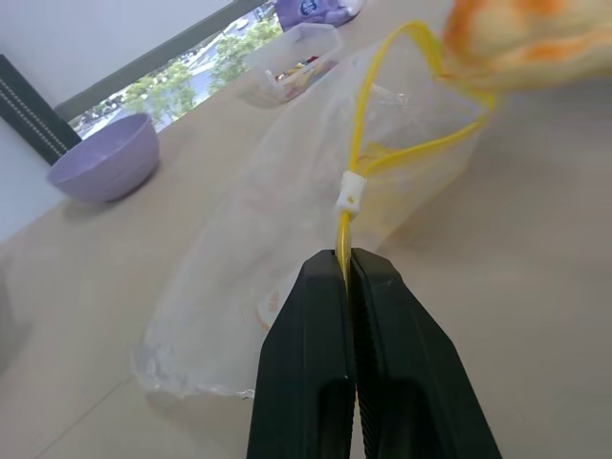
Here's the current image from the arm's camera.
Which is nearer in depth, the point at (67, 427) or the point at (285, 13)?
point at (67, 427)

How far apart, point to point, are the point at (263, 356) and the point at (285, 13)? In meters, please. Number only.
0.693

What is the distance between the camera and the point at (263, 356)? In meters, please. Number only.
0.065

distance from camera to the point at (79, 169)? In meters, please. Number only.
0.465

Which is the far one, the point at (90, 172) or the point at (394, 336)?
point at (90, 172)

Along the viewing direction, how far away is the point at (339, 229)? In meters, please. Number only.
0.097

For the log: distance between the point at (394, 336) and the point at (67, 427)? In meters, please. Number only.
0.253

